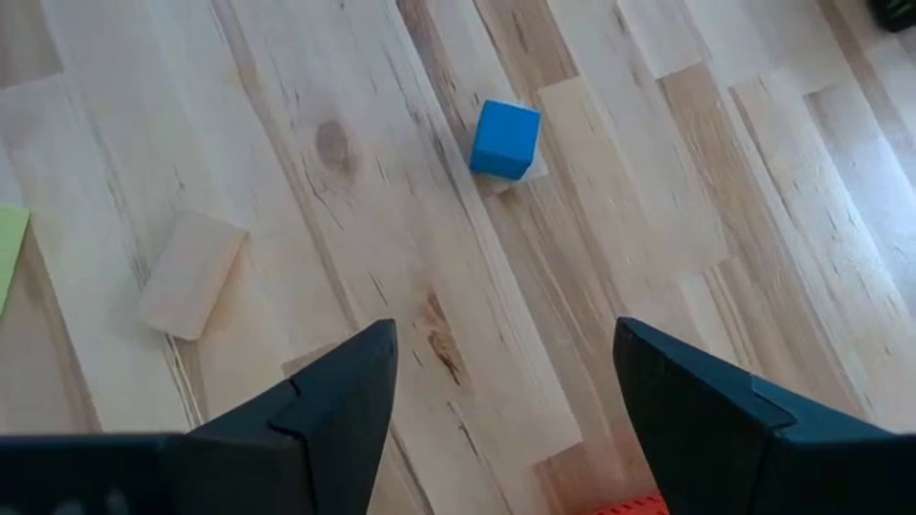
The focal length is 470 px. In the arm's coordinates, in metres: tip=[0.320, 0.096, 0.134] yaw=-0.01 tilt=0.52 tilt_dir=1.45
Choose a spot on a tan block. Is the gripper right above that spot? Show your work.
Tan block: pixel (189, 275)
Going straight down, the gripper lands at: (469, 334)
Offset right in the picture ≈ -0.141 m
Offset up in the picture ≈ 0.029 m
Picture right, in the arm's axes = (cos(yaw), sin(yaw)) = (cos(-0.01), sin(-0.01)) = (1.000, -0.010)
Picture up, in the arm's axes = (-sin(yaw), cos(yaw)) = (0.010, 1.000)
Move = offset right × picture right + offset up × picture up = -0.141 × (1.000, -0.010) + 0.029 × (0.010, 1.000) = (-0.141, 0.030) m
New position = tip + move = (0.320, 0.096) + (-0.141, 0.030) = (0.179, 0.126) m
Distance to move = √((-0.141)² + 0.030²) = 0.144 m
Lined up (within 0.02 m)? 0.144 ≥ 0.02, so no
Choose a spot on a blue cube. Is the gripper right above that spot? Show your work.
Blue cube: pixel (504, 139)
Going straight down, the gripper lands at: (469, 334)
Offset right in the picture ≈ 0.015 m
Offset up in the picture ≈ 0.100 m
Picture right, in the arm's axes = (cos(yaw), sin(yaw)) = (cos(-0.01), sin(-0.01)) = (1.000, -0.010)
Picture up, in the arm's axes = (-sin(yaw), cos(yaw)) = (0.010, 1.000)
Move = offset right × picture right + offset up × picture up = 0.015 × (1.000, -0.010) + 0.100 × (0.010, 1.000) = (0.016, 0.100) m
New position = tip + move = (0.320, 0.096) + (0.016, 0.100) = (0.336, 0.196) m
Distance to move = √(0.016² + 0.100²) = 0.101 m
Lined up (within 0.02 m)? 0.101 ≥ 0.02, so no
